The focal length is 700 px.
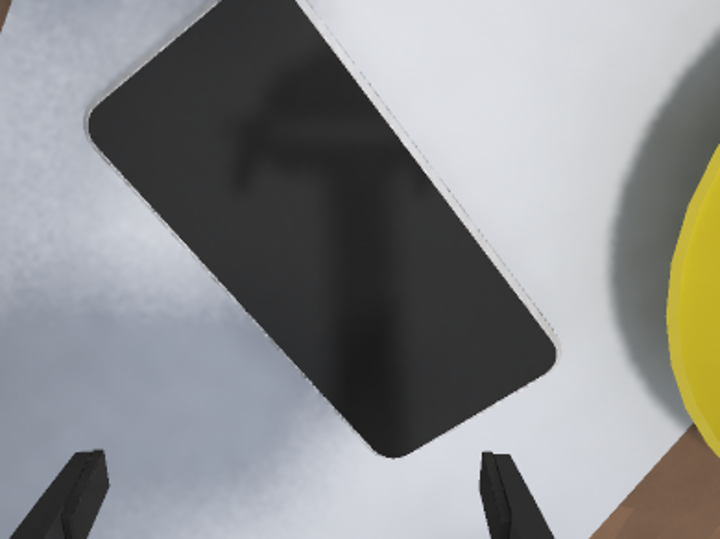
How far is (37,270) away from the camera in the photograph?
0.731ft

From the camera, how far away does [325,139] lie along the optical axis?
0.196 meters

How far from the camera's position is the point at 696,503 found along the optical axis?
0.266 m

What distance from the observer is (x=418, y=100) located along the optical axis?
0.200 m

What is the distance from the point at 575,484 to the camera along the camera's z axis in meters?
0.260

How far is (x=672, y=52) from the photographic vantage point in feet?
0.637

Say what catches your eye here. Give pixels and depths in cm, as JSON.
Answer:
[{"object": "phone", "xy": [320, 216], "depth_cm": 20.6}]

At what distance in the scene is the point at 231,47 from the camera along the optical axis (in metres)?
0.185

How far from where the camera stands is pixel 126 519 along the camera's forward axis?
0.877 ft
